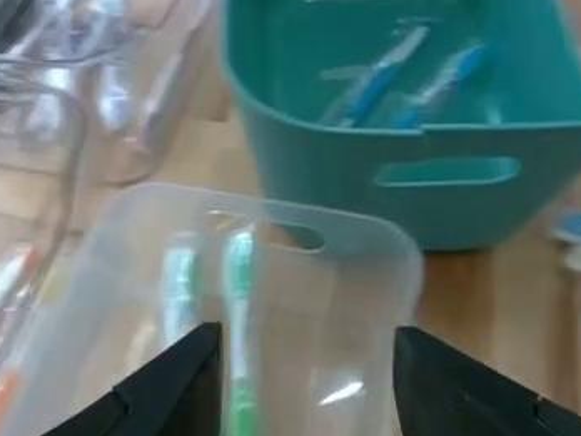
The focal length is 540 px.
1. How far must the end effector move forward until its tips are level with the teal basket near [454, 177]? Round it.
15 centimeters
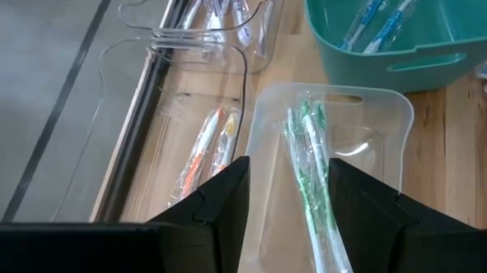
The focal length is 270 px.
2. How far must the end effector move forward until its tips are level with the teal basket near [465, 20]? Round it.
23 centimeters
